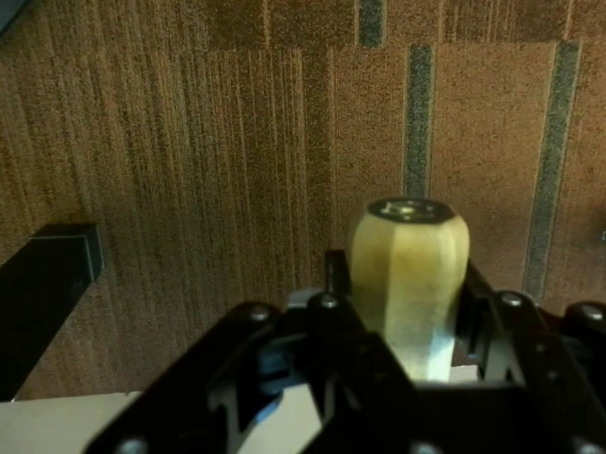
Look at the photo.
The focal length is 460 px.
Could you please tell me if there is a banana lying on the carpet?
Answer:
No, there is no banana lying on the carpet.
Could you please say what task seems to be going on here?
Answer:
The gripper seems to be holding or picking up a pale yellowish object with a dark end.
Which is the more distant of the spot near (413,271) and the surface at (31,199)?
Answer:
surface at (31,199)
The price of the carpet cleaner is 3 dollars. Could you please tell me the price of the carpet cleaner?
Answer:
The carpet cleaner costs 3 dollars.
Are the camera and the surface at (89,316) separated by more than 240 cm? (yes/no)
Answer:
No
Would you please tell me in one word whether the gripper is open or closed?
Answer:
Closed
